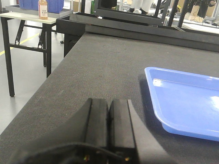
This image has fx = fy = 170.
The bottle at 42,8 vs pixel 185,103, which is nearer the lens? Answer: Pixel 185,103.
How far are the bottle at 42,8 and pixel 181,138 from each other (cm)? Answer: 123.3cm.
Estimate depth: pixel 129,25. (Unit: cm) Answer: 93.0cm.
